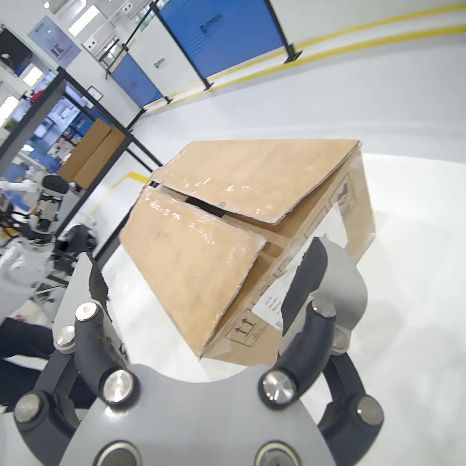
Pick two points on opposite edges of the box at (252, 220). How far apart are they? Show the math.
Real span ~ 22.7 cm
Edges: (171, 319), (318, 140)
Span in pixels = sqrt((318 - 171)**2 + (319 - 140)**2) = 232 px
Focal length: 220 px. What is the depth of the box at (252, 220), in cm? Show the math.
Depth = focal length * real span / span in pixels = 220 * 22.7 / 232 = 21.5 cm
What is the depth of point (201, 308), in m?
0.197
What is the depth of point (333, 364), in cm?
7.9
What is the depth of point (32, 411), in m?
0.060
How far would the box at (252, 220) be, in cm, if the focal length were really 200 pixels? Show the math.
Depth = focal length * real span / span in pixels = 200 * 22.7 / 232 = 19.6 cm
